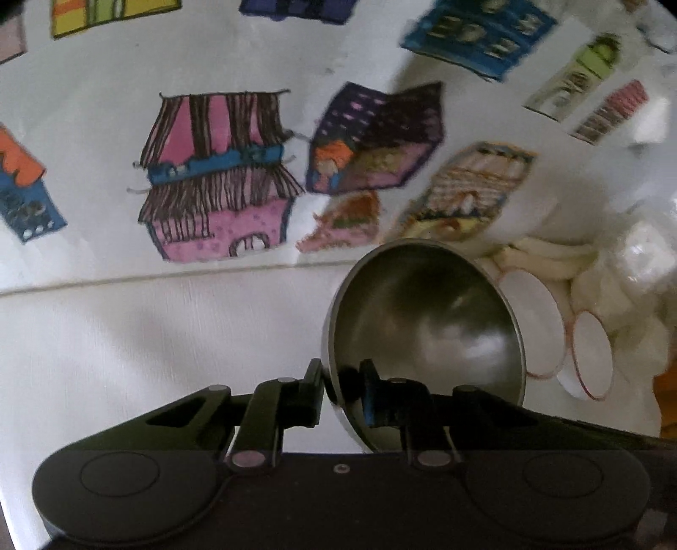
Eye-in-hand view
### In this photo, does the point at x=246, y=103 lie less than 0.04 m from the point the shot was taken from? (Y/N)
N

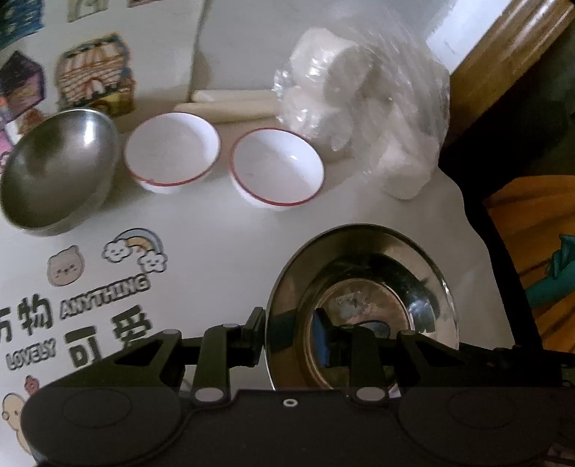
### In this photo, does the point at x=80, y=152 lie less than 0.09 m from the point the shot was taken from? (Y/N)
N

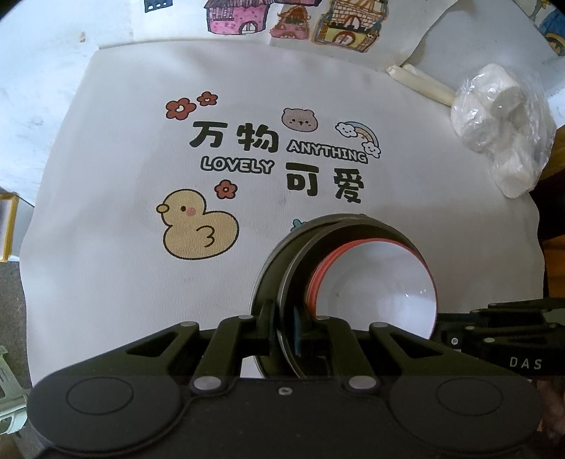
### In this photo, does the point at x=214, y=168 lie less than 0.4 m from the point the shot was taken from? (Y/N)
Y

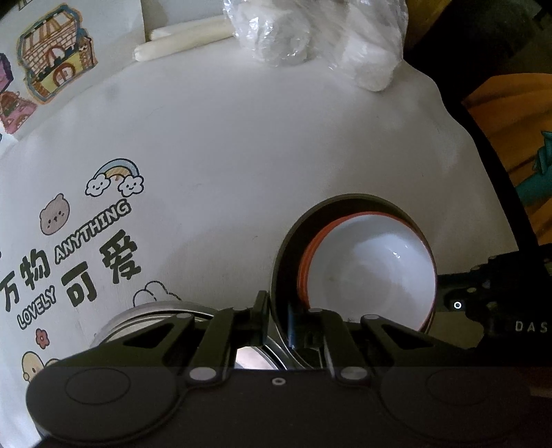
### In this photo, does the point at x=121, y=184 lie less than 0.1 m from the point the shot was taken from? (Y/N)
N

